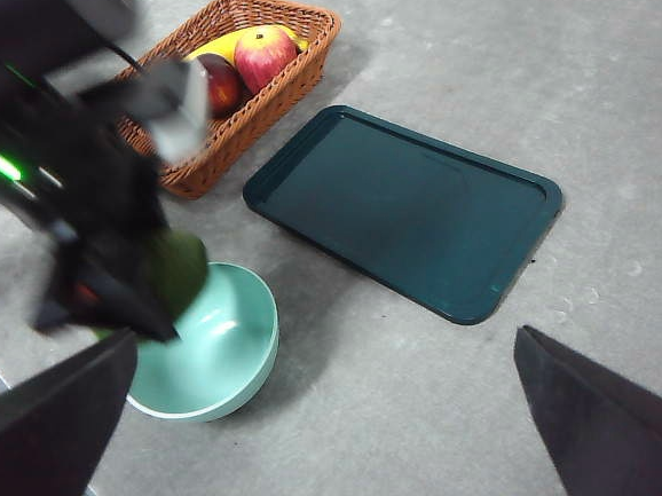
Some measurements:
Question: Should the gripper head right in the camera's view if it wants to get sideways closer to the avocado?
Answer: no

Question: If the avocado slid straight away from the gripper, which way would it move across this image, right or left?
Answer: left

